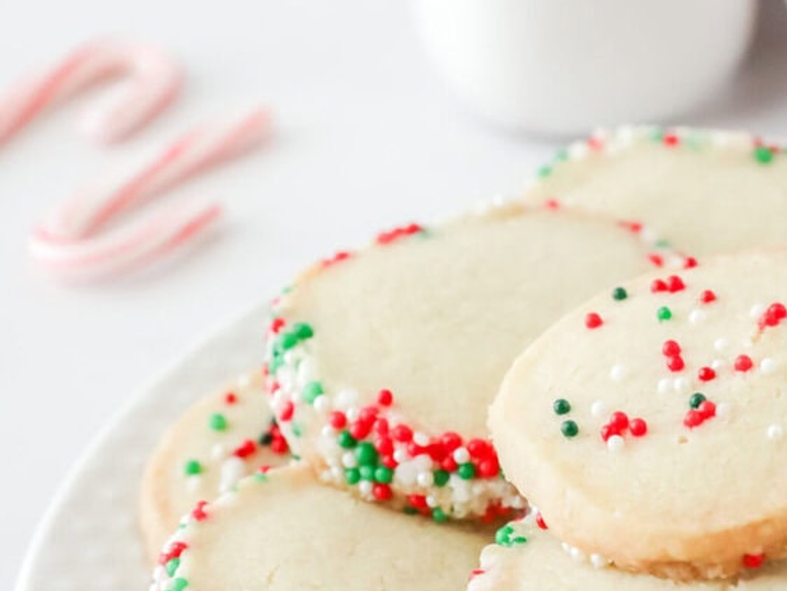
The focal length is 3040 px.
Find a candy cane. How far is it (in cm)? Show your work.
Position in the image: (140, 185)
Edges: (45, 269), (272, 119)
Size in the image = sqrt((272 - 45)^2 + (269 - 119)^2) = 272 px
Real size ≈ 4.5 cm
Distance from the camera = focal length * real size / size in the image = 3040 * 4.5 / 272 = 50.3 cm
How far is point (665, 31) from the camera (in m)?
0.511
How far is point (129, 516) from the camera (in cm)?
40.1
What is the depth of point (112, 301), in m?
0.492
